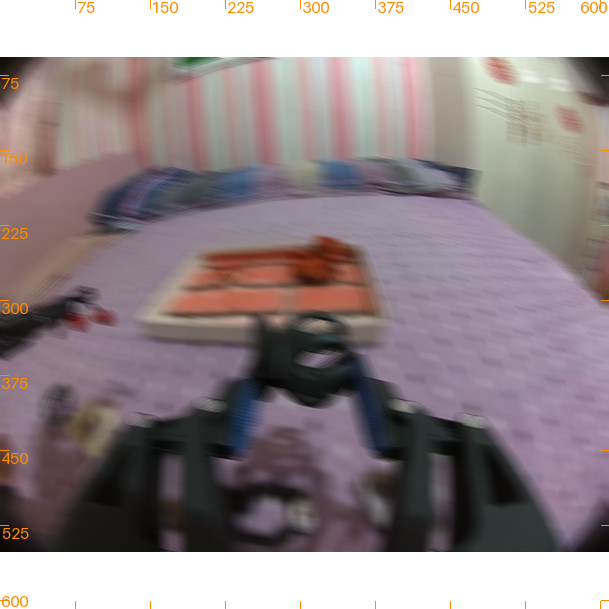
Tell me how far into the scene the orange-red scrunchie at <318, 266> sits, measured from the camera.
39.2 cm
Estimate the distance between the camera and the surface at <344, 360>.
10.9 cm
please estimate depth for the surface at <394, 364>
25.3 cm
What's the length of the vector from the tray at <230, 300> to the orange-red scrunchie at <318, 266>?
15.5 cm
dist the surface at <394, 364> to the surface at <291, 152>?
167.2 cm
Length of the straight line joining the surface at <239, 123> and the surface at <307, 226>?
135.7 cm
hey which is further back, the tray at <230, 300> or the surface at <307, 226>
the surface at <307, 226>
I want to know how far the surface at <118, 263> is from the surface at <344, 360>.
81.5 cm
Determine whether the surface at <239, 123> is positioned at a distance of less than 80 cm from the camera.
no
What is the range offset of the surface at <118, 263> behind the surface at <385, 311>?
27.3 cm
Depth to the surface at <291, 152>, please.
146.2 cm
